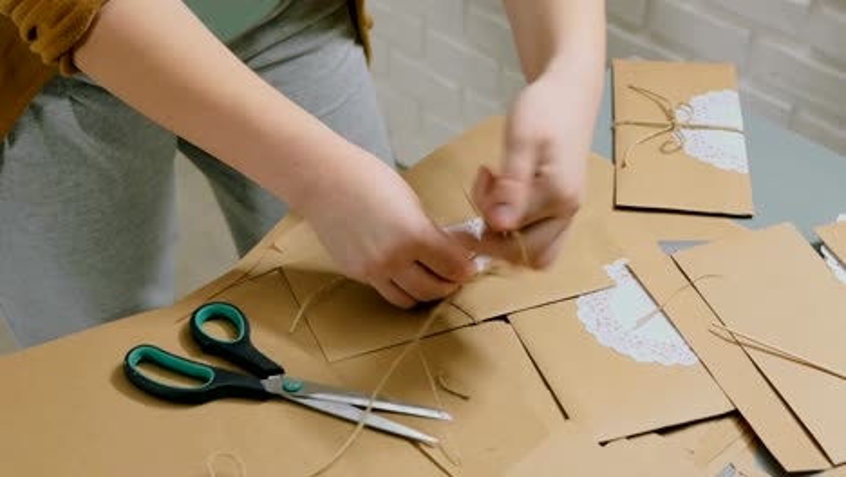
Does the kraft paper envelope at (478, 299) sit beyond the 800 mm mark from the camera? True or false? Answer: true
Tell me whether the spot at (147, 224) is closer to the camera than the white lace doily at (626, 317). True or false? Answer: false
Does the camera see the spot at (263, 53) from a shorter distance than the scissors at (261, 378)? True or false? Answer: false
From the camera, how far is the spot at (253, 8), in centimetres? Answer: It's about 111.5 cm away.
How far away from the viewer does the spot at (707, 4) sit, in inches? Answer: Around 56.2 in.
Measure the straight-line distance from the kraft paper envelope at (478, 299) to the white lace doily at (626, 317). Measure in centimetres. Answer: 9.6 cm
